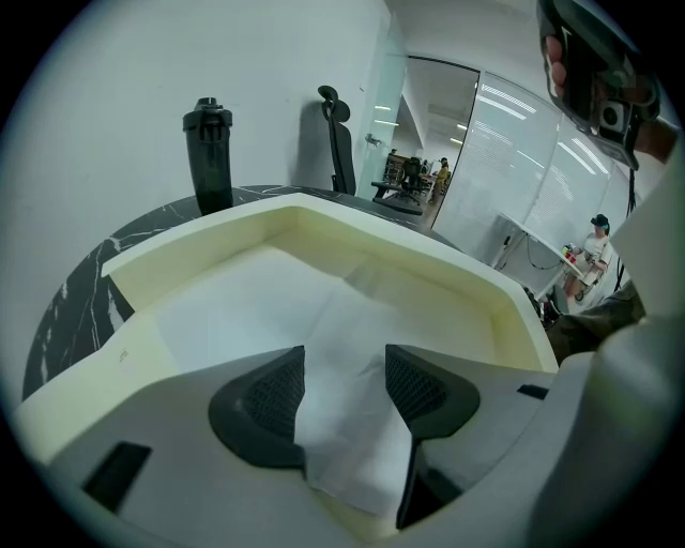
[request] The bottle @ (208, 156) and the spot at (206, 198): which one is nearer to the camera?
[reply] bottle @ (208, 156)
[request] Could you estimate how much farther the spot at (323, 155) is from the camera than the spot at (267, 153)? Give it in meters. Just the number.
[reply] 0.326
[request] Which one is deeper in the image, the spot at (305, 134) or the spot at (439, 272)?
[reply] spot at (305, 134)
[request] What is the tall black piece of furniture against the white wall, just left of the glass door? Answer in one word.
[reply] chair
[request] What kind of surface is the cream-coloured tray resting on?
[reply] a black marbled tabletop
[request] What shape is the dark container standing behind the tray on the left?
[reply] roughly cylindrical
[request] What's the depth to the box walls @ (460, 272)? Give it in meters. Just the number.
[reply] 0.129
